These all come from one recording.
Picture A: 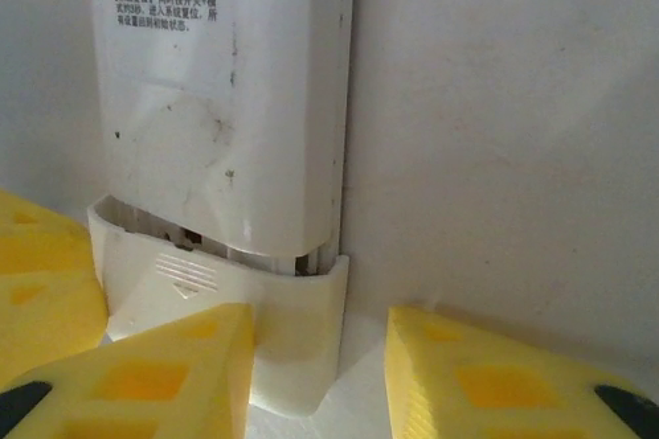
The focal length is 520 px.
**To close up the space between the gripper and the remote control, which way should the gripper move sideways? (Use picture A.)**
left

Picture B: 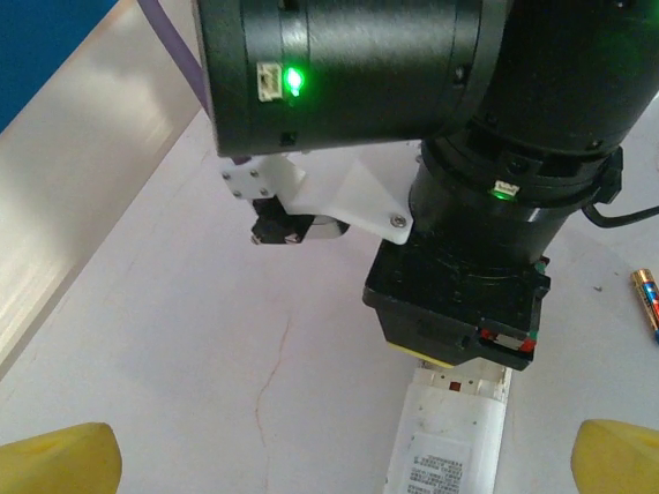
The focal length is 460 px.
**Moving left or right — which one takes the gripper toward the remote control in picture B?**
right

